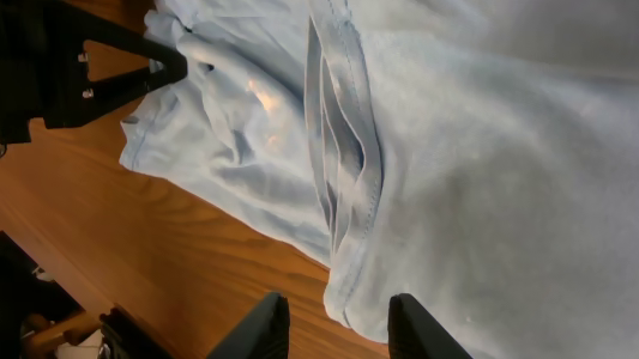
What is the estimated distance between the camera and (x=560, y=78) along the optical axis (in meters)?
0.143

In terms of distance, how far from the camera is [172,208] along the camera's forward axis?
34.3 centimetres

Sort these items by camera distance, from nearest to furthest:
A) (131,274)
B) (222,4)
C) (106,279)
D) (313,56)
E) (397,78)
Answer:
1. (397,78)
2. (313,56)
3. (222,4)
4. (131,274)
5. (106,279)

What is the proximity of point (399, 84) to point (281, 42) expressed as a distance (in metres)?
0.079

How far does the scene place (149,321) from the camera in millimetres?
434

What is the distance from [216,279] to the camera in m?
0.330

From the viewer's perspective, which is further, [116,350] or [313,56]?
[116,350]

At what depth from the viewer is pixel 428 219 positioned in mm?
187

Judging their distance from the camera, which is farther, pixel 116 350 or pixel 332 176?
pixel 116 350

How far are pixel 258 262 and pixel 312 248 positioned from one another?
0.063 meters

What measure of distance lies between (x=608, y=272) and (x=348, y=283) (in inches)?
4.73

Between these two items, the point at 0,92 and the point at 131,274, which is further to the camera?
the point at 131,274

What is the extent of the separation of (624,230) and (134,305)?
0.460m

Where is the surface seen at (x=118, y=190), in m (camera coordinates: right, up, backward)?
(-0.201, -0.011, -0.398)

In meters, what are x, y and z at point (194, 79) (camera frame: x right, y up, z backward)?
(-0.085, 0.069, -0.268)

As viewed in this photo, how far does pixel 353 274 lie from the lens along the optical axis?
0.695 feet

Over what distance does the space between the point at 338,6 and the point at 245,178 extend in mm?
123

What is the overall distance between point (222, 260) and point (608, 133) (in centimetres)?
27.0

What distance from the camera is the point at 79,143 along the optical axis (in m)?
0.422

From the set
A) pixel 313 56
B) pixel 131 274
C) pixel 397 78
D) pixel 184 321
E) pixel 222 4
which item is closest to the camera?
pixel 397 78

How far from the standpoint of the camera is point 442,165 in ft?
0.585

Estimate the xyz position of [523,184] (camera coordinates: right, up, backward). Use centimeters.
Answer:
(8.7, -0.2, -16.1)

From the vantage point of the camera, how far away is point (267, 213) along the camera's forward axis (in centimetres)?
25.6
